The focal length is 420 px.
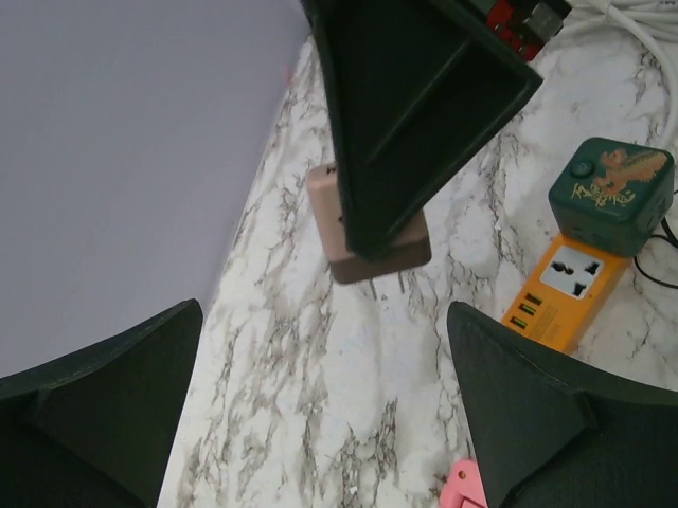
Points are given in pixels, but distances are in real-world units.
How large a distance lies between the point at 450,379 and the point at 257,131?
0.51 m

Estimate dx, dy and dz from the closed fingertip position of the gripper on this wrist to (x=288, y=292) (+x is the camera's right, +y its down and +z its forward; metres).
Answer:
(-0.061, 0.024, 0.378)

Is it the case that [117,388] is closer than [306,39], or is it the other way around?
[117,388]

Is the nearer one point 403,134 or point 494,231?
point 403,134

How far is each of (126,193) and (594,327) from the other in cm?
52.8

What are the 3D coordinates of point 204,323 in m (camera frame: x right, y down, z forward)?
(-0.200, 0.094, 0.604)

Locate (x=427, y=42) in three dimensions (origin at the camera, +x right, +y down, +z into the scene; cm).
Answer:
(2.4, -6.2, 11.8)

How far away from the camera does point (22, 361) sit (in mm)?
441

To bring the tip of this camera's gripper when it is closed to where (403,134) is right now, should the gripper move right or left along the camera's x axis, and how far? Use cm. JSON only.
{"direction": "right", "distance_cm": 2.6}

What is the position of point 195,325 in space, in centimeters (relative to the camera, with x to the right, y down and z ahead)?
(-5.1, 2.3, 14.4)

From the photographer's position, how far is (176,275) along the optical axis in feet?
1.91

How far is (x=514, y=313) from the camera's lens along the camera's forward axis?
0.33 metres

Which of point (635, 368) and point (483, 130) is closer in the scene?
point (483, 130)

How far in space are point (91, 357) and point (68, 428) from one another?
0.062 feet

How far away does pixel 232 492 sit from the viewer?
18.15 inches

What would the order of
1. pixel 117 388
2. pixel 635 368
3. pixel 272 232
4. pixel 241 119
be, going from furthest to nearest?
pixel 241 119 > pixel 272 232 > pixel 635 368 > pixel 117 388

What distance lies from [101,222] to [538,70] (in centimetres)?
52.7

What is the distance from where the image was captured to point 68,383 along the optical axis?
0.08 metres

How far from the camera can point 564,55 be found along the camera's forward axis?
424mm

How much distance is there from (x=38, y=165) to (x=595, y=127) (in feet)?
1.86

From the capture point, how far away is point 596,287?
301mm

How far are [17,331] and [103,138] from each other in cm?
23.8

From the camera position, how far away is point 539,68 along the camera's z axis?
436 mm

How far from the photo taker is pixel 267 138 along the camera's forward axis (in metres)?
0.69

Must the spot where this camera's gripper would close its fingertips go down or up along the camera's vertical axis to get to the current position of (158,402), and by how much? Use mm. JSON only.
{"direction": "down", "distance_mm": 21}

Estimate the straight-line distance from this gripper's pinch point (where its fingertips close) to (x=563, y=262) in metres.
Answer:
0.25

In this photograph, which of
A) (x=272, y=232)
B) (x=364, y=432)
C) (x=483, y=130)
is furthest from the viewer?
(x=272, y=232)
